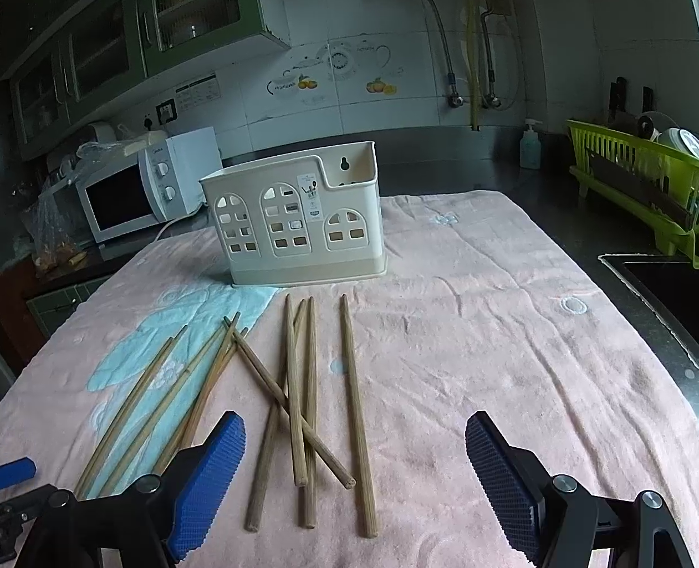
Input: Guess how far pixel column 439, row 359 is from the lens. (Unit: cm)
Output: approx. 25.4 centimetres
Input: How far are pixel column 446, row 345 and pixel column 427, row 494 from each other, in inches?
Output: approx. 5.2 inches
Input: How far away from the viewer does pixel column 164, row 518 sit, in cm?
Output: approx. 5.5 centimetres
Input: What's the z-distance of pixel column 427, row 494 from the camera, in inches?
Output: approx. 6.3 inches
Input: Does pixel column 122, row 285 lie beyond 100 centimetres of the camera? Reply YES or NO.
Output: NO
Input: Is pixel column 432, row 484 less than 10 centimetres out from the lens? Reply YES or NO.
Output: NO
